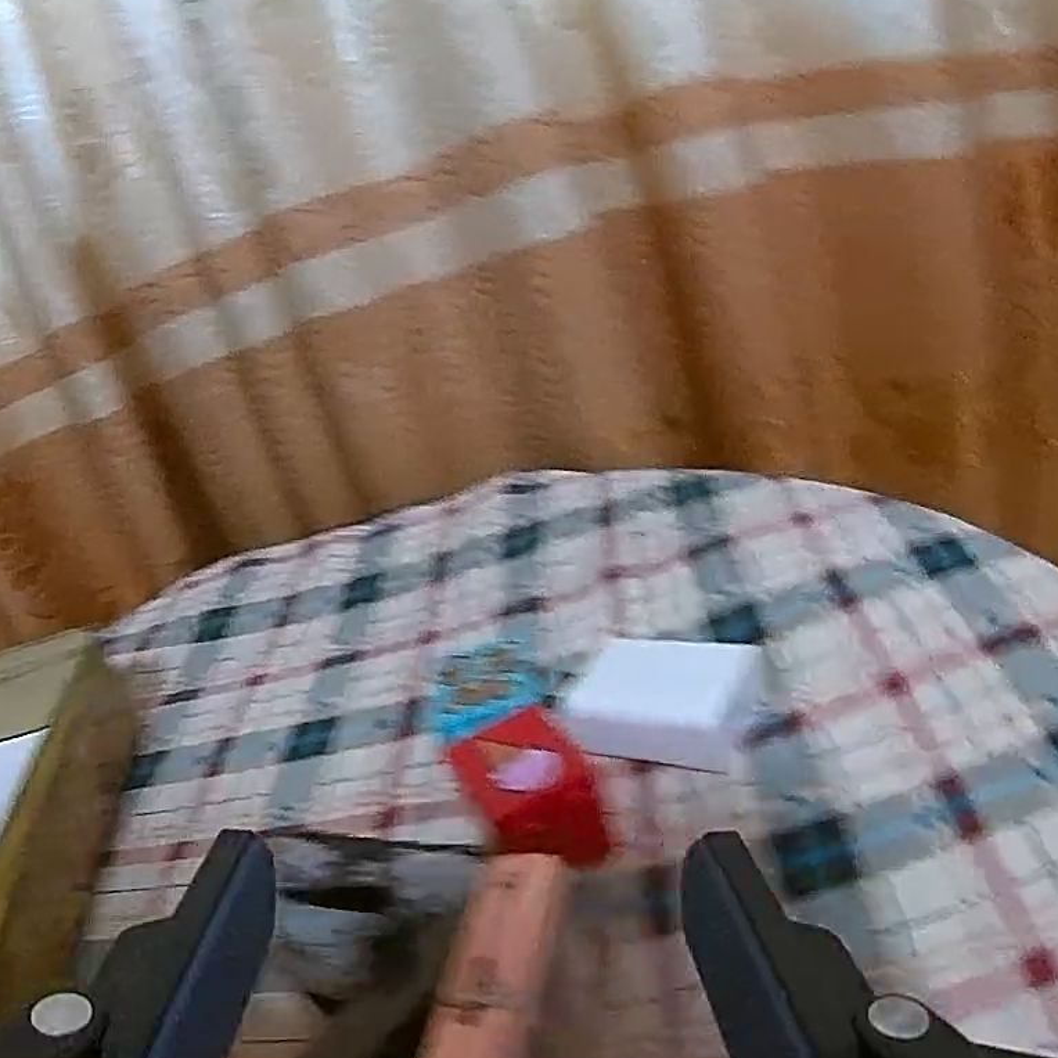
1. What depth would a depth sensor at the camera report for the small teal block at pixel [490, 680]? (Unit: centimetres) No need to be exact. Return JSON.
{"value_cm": 26}
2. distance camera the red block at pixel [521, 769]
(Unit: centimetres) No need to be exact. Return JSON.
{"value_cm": 22}
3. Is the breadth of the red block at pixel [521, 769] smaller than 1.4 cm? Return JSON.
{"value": false}
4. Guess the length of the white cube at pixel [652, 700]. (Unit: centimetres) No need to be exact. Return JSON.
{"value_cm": 6}
